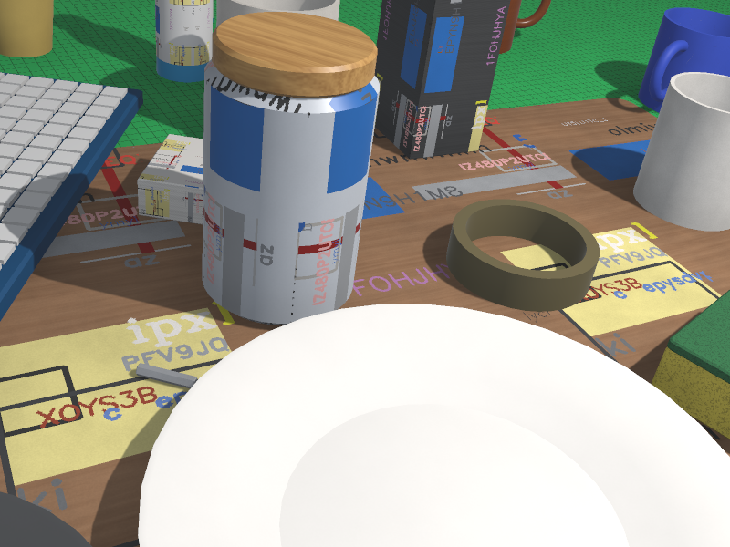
The point at (347, 458) is how far from the jar @ (286, 163)? [centimetres] Number only.
14.0
Under 100 centimeters from the camera, the mug @ (685, 50)? Write 1 for yes and 0 for no.
1
Tell me: the jar @ (286, 163) or the point at (547, 72), which is nearer the camera?
jar @ (286, 163)
checking depth order, the point at (347, 458) or the point at (79, 227) nearer the camera?
point at (347, 458)
From the viewpoint of this shot, is the point at (415, 156) under 50 centimeters away? Write 1 for yes and 0 for no.
0
